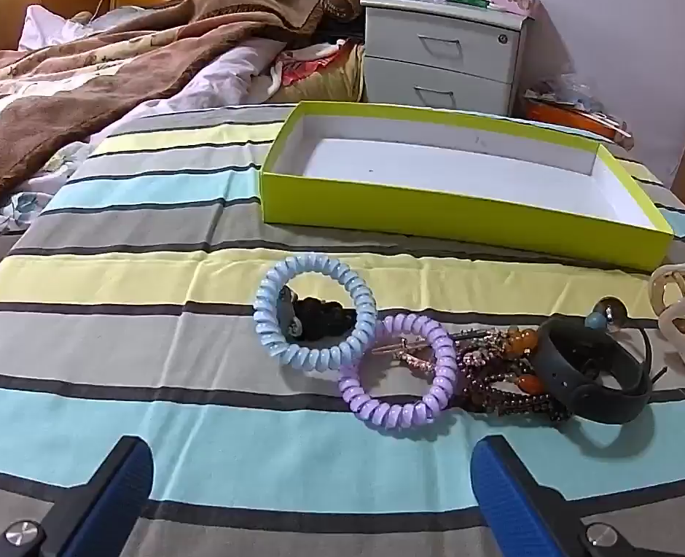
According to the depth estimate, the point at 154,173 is 33cm from the camera.
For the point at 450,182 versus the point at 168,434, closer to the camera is the point at 168,434.
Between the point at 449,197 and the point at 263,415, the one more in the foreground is the point at 263,415.
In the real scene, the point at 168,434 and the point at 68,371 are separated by 7cm, point to point.
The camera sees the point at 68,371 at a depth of 18cm.
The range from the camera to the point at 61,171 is 48cm.
